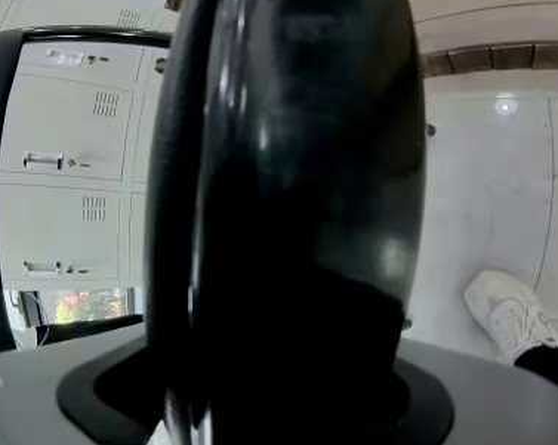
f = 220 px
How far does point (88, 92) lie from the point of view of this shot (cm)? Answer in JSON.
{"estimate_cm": 41.1}

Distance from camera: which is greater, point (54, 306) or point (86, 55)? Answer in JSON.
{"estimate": "point (54, 306)"}

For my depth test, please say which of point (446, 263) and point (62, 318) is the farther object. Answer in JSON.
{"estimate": "point (62, 318)"}

